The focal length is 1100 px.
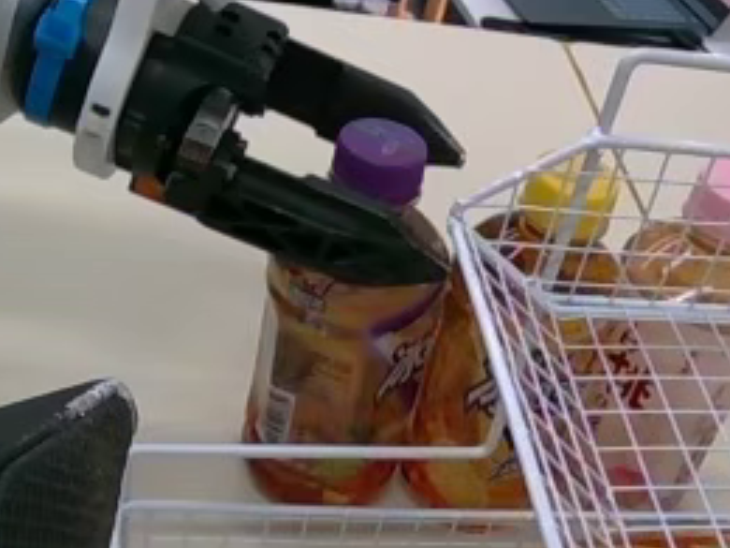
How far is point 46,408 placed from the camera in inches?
3.42

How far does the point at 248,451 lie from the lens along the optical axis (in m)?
0.328

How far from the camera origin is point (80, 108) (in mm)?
328

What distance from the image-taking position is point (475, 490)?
39.1cm

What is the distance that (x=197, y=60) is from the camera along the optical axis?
321 millimetres

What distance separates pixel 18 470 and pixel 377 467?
0.324 meters

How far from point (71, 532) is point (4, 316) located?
0.401 metres

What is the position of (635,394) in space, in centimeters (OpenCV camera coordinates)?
(9.2, 4.1, 36.8)

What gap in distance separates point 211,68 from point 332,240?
0.060m

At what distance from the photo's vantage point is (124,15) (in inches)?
12.05

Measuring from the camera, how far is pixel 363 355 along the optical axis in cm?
35.6

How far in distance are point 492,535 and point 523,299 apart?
149 millimetres

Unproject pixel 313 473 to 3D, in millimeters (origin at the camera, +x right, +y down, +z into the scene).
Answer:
(-18, 71, 388)

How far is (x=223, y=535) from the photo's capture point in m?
0.393

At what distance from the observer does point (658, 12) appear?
1069 millimetres

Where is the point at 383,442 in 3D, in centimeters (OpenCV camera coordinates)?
(0.7, 6.0, 38.7)
